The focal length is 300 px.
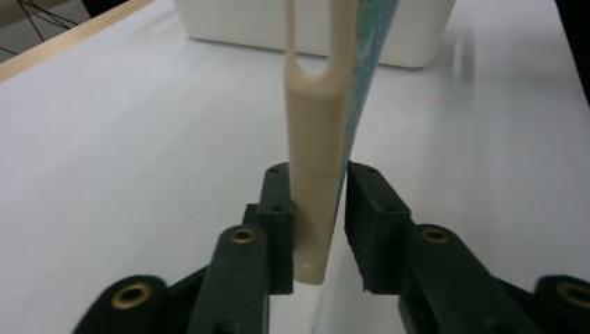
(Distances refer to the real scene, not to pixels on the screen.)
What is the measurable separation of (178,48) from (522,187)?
0.345 meters

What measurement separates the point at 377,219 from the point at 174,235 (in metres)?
0.138

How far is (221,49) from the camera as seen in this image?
0.330 metres

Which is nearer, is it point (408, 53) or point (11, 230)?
point (11, 230)

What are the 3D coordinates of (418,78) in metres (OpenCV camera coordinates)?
(0.115, -0.083, 0.281)

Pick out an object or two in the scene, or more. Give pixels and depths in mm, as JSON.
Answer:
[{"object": "tray", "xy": [409, 34], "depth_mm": 258}, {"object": "fork", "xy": [316, 139], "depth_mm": 68}]

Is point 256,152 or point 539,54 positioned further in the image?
point 539,54

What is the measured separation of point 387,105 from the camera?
254 millimetres

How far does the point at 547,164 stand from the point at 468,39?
7.33 inches

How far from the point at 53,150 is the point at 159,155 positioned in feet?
0.277

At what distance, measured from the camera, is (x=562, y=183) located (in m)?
0.195

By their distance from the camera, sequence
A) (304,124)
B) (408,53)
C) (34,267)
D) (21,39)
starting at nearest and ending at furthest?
(304,124) < (34,267) < (408,53) < (21,39)

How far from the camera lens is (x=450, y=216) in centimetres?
18.0

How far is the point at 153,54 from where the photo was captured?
1.074 ft

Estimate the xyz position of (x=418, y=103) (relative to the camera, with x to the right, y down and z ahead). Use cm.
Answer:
(10.4, -5.4, 25.5)

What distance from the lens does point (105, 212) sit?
18.9 cm

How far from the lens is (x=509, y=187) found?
19.4 centimetres

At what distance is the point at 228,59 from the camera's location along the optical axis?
31.6 centimetres
